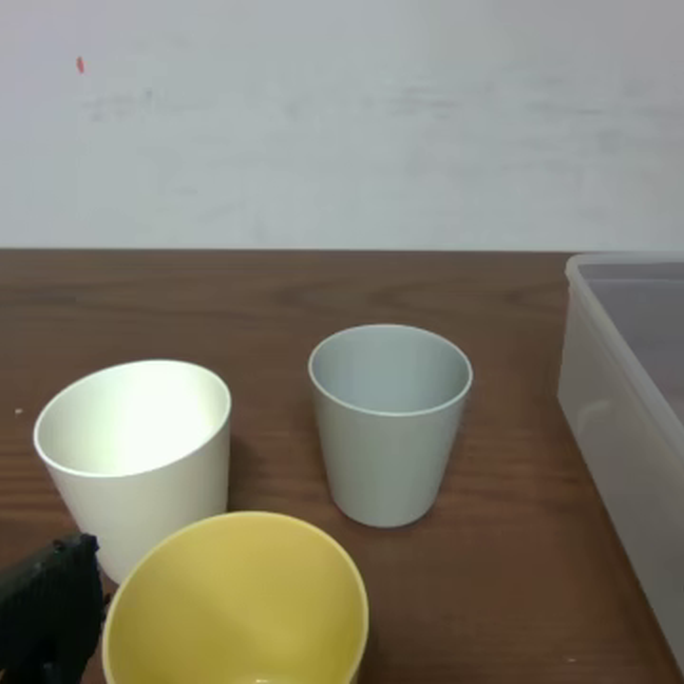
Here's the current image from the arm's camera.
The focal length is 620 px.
If the arm carries something sideways from the white cup at 133,428 to the yellow cup at 238,608, which direction does it move across the picture, left or right?
[a] left [b] right
=> [b] right
Starting your eye at the yellow cup at 238,608 in the image and moving it to the white cup at 133,428, does your gaze move left or right?
[a] left [b] right
=> [a] left
